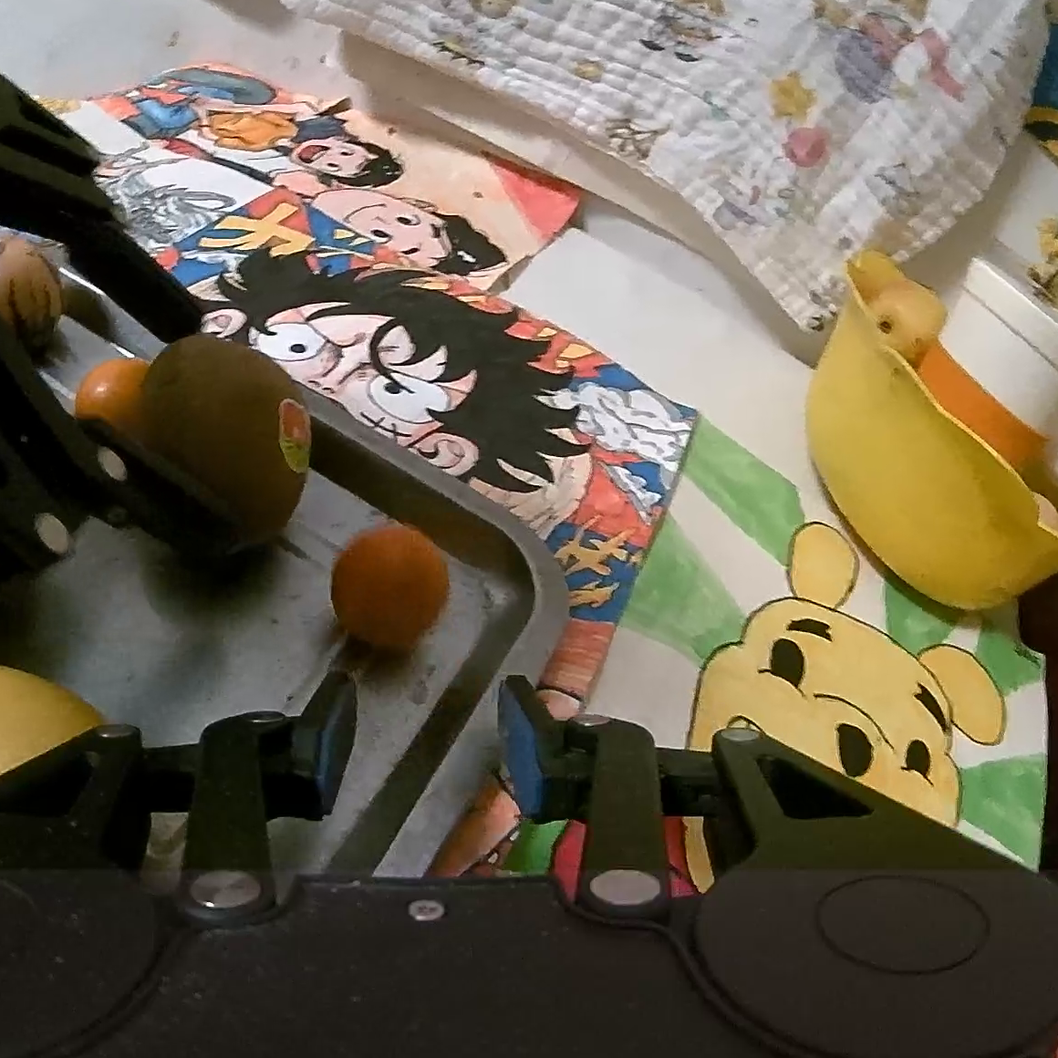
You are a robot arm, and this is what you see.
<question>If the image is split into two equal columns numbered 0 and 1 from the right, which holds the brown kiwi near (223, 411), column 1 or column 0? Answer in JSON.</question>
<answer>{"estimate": "column 1"}</answer>
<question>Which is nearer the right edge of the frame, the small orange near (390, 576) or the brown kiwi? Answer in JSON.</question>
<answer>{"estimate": "the small orange"}</answer>
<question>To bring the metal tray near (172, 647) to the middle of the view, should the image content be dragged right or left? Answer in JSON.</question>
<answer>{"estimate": "right"}</answer>
